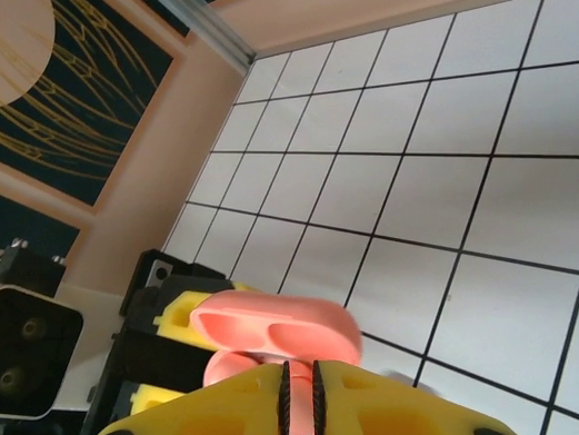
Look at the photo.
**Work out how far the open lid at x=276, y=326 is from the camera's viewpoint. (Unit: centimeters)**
13.1cm, roughly.

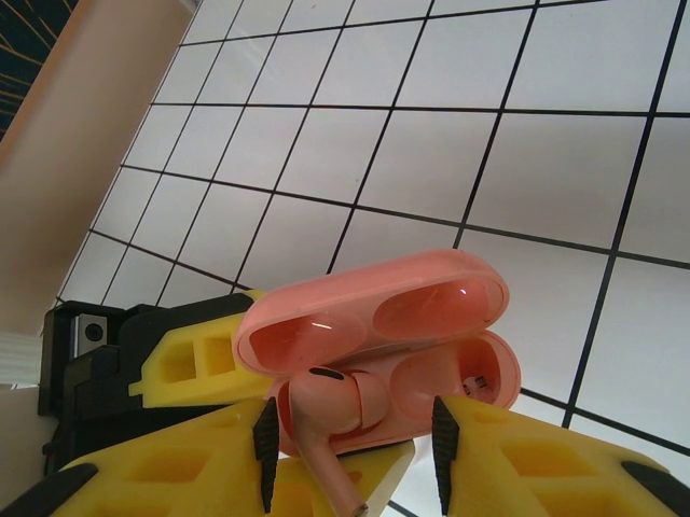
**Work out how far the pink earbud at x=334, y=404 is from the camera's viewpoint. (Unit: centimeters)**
9.4cm, roughly.

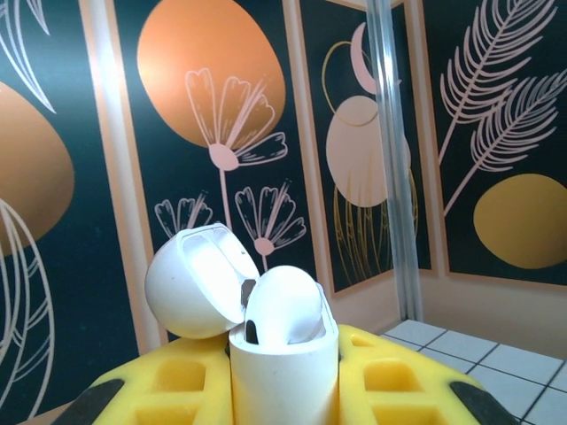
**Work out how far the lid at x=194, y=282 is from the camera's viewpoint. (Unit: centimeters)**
6.7cm, roughly.

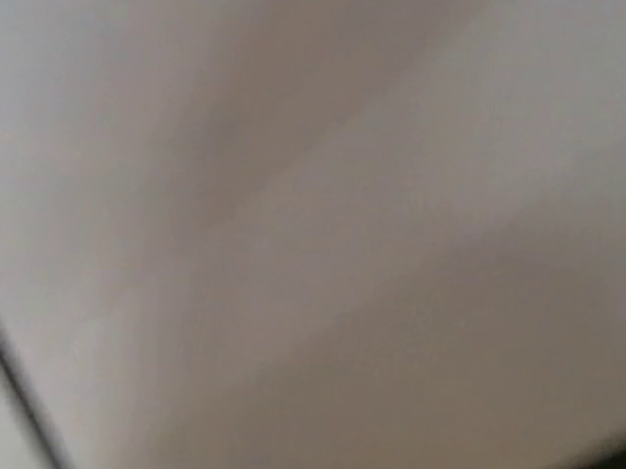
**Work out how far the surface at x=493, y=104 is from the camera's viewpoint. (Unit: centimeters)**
8.7cm, roughly.

